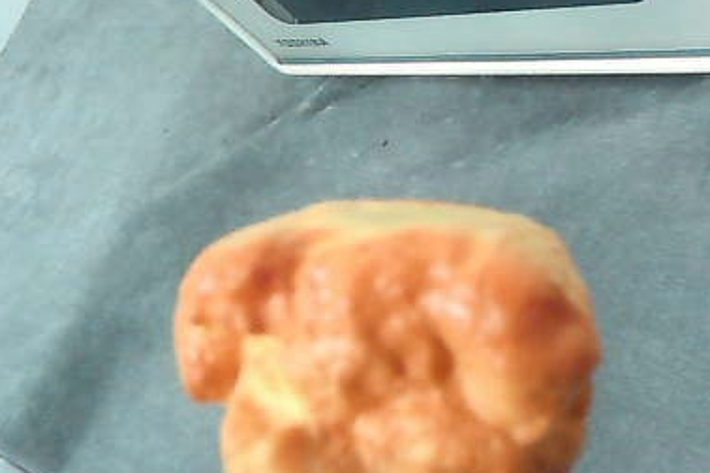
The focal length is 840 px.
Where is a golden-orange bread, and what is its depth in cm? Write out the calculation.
Pixel: (399, 351)
Edge pixels: (179, 362), (581, 442)
Apparent size = sqrt((581 - 179)**2 + (442 - 362)**2) = 410 px
Physical size ~ 4.3 cm
Depth = focal length * physical size / apparent size = 840 * 4.3 / 410 = 8.8 cm
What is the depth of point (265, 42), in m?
0.510
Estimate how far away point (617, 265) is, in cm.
37.1
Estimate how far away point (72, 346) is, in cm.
58.5
